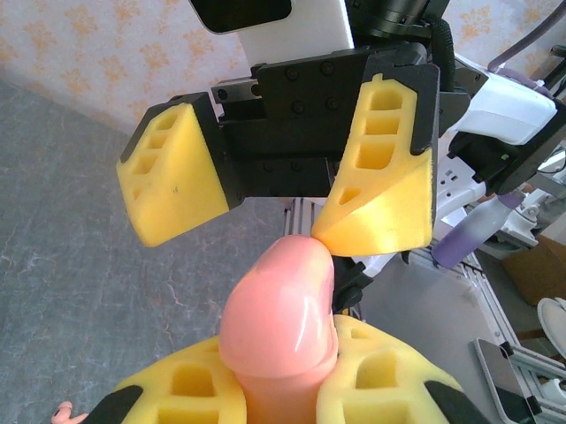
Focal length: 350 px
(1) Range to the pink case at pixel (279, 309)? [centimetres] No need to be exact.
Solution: About 6 cm.
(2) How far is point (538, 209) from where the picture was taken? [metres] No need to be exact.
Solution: About 1.25 m.
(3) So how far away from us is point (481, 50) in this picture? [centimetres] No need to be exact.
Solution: About 63 cm.
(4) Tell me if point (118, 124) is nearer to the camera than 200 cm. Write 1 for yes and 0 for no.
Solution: 1
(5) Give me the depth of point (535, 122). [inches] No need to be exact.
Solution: About 14 in.
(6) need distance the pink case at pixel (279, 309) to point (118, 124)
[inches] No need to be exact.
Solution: About 32 in.
